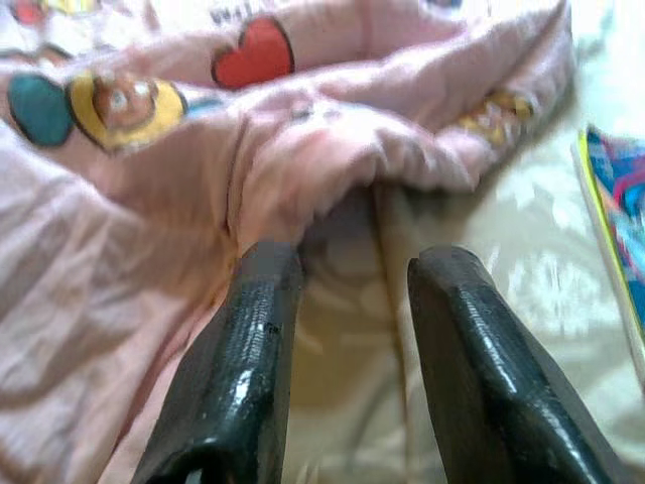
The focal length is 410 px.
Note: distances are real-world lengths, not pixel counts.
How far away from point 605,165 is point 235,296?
34.7 centimetres

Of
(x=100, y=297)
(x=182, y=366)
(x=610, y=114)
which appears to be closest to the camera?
(x=182, y=366)

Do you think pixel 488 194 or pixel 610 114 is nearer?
pixel 488 194

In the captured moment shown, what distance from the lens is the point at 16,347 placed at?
0.195 meters

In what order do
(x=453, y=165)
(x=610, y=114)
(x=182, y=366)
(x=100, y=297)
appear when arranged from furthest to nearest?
(x=610, y=114) → (x=453, y=165) → (x=100, y=297) → (x=182, y=366)

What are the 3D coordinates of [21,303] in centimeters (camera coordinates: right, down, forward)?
(-15.2, 3.0, 20.0)

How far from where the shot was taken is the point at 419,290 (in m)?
0.092

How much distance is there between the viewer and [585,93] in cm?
39.1

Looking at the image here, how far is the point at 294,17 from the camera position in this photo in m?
0.320

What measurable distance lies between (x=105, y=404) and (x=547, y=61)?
0.423 metres

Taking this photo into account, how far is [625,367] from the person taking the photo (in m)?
0.235

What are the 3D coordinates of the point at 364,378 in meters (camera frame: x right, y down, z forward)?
(0.021, 0.077, 0.230)

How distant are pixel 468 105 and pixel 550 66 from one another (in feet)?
0.321

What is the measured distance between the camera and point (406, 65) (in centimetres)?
31.2

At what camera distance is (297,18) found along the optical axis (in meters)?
0.320

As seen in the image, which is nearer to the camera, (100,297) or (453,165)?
(100,297)

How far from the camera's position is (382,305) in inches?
9.99

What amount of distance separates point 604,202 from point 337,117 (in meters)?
0.213

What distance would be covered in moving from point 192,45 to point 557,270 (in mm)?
316

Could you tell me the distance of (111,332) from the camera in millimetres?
217

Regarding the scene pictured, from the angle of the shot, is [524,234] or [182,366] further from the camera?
[524,234]

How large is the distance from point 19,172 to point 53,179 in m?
0.016

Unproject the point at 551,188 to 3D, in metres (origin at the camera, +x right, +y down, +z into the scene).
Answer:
(0.176, -0.043, 0.318)
